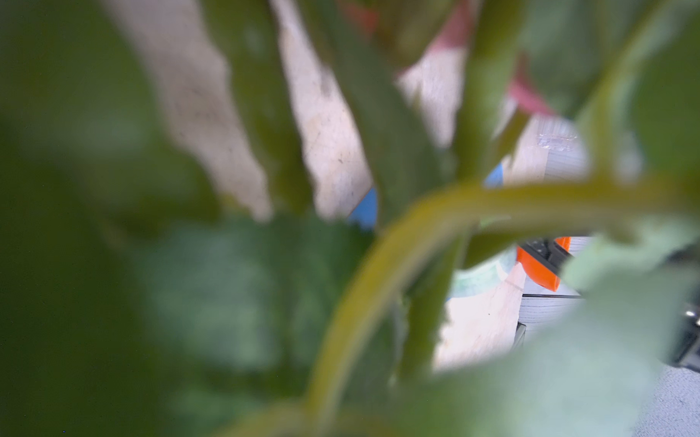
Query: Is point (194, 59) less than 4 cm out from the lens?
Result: No.
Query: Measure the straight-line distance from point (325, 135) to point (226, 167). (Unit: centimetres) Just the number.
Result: 4.1
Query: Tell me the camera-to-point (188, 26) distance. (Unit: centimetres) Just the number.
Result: 6.7
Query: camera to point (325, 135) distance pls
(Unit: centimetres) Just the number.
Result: 10.5
